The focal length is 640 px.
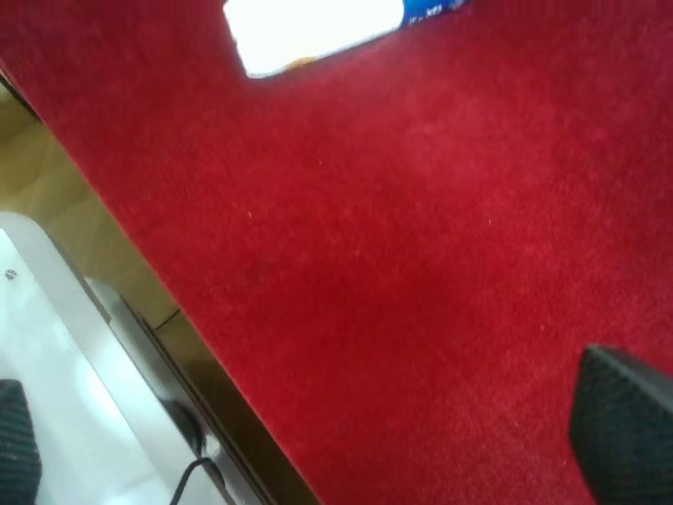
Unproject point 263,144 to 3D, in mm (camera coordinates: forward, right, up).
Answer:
(404, -50, 76)

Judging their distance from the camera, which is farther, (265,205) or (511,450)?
(265,205)

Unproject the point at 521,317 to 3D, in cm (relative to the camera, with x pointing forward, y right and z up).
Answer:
(35.2, 9.7, -2.8)

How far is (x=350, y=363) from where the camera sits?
1.148 ft

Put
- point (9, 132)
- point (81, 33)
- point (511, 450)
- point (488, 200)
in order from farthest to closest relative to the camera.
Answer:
1. point (9, 132)
2. point (81, 33)
3. point (488, 200)
4. point (511, 450)

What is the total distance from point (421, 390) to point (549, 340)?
0.074 meters

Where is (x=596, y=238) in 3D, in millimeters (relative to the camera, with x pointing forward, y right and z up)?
(366, 143, 15)

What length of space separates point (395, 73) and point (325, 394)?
21.0 cm

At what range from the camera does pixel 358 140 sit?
40.1 cm

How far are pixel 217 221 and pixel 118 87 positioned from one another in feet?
0.403

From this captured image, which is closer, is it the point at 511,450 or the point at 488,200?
the point at 511,450

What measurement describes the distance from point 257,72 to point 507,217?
183 millimetres

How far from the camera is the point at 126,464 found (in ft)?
1.797

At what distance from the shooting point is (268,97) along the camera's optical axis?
1.368 feet

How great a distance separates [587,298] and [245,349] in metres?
0.189

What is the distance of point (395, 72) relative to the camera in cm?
41.7

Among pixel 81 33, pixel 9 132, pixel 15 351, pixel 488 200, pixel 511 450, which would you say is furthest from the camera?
pixel 9 132

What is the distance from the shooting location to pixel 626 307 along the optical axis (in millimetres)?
350

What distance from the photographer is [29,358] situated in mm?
583

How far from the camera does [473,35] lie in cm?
42.3

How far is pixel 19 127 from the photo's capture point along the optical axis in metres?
1.063

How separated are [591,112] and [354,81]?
147 mm

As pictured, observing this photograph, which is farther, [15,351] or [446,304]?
[15,351]
